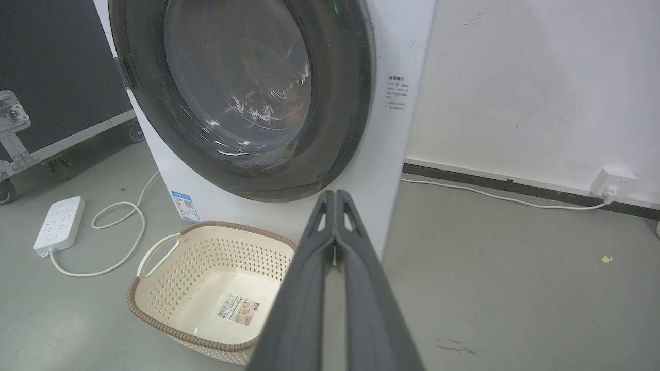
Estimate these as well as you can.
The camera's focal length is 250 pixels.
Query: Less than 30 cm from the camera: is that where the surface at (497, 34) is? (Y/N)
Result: N
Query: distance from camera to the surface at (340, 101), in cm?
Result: 35.6
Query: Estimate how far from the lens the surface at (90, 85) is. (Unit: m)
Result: 0.971
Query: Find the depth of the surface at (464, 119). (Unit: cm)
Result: 85.7
